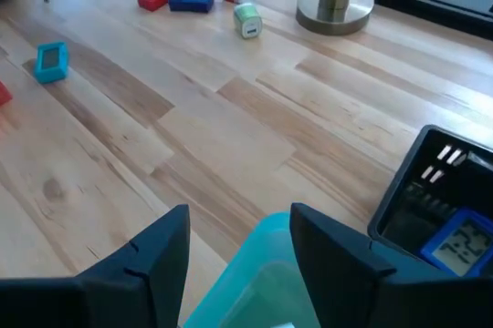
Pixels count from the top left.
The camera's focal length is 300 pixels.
What's the planar correction from the current tool axis to the translucent green tray at [267, 272]?
Options: 2.6 cm to the right, then 10.2 cm down | 2.6 cm to the right, then 10.2 cm up | 2.6 cm to the left, then 10.2 cm up | 2.6 cm to the left, then 10.2 cm down
2.6 cm to the right, then 10.2 cm down
Determine how far the end effector tips are from the blue clock at [458, 246].
Options: 91.2 cm | 9.1 cm | 42.3 cm | 19.6 cm
19.6 cm
By how much should the gripper move forward to bring its tips level with the translucent green tray at [267, 272]?
Options: 5.5 cm | 8.6 cm
8.6 cm
